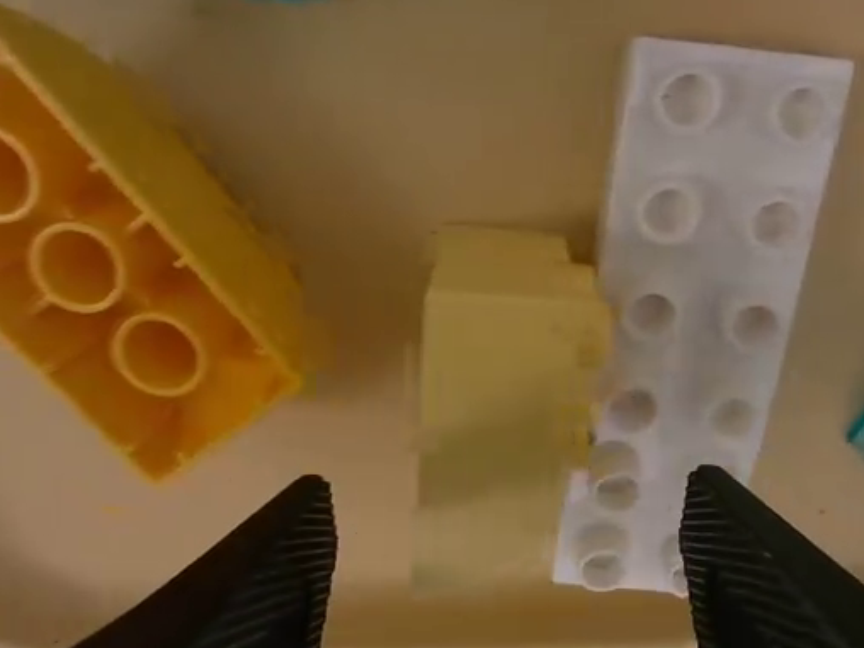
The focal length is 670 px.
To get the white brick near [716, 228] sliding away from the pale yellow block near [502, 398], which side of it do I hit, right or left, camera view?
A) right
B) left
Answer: B) left
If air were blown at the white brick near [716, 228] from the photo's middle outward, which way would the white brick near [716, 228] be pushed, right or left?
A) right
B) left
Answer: A) right
